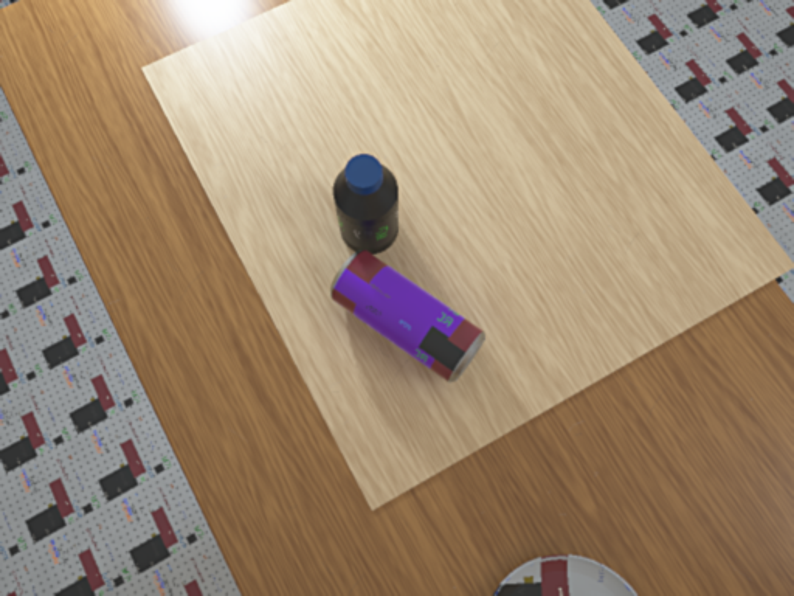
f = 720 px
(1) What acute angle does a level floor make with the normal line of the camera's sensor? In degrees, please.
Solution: 72
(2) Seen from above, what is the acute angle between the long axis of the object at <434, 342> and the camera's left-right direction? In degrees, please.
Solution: 36
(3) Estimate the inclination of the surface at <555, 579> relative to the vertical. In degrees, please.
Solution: 89
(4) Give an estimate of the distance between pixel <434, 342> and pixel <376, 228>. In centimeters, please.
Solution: 11.0
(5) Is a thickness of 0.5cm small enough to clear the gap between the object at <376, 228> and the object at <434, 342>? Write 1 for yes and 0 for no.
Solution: 1
